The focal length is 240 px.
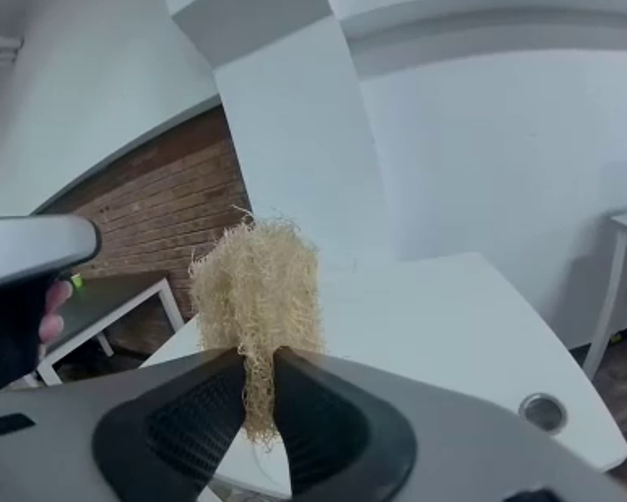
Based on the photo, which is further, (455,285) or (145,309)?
(145,309)

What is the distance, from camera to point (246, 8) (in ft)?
1.446

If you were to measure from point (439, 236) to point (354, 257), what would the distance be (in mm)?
338

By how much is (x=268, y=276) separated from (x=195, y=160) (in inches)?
39.40

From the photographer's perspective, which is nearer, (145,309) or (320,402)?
(320,402)

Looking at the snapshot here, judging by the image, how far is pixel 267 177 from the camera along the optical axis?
0.690 m

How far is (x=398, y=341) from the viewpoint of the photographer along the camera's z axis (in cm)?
43.8

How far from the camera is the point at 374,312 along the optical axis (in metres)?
0.532

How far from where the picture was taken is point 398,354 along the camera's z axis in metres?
0.409

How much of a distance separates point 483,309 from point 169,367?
540mm

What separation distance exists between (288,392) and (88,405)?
73mm

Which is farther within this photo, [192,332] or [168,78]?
[168,78]

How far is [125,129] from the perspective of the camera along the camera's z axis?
0.759 meters

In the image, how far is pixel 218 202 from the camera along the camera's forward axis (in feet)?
3.134

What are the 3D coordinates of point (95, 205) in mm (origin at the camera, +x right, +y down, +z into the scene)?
(-1318, -255, 1112)

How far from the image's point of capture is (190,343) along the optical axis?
0.510m

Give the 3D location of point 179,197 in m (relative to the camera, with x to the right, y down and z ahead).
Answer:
(-0.600, -0.238, 0.980)

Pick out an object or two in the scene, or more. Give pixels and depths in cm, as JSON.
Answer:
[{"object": "straw-coloured scrubber", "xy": [257, 286], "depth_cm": 10.7}]
